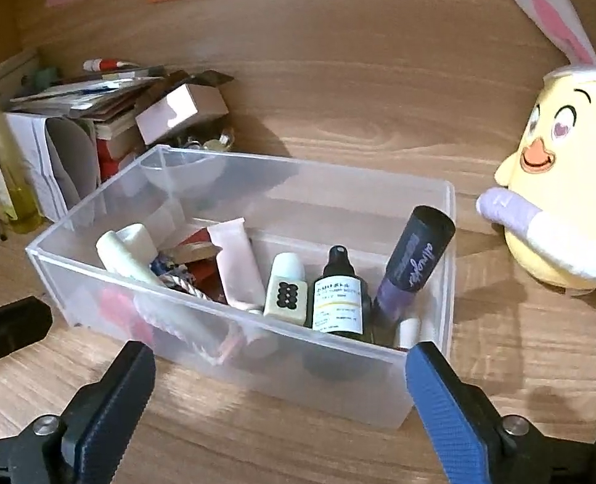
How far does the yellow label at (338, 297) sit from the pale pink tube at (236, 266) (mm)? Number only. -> 97
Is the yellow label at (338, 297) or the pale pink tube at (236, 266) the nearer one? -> yellow label
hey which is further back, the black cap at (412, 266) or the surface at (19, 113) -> surface at (19, 113)
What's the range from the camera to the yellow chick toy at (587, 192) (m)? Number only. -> 0.196
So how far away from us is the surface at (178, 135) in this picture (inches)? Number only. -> 14.8
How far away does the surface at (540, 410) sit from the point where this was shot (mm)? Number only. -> 186
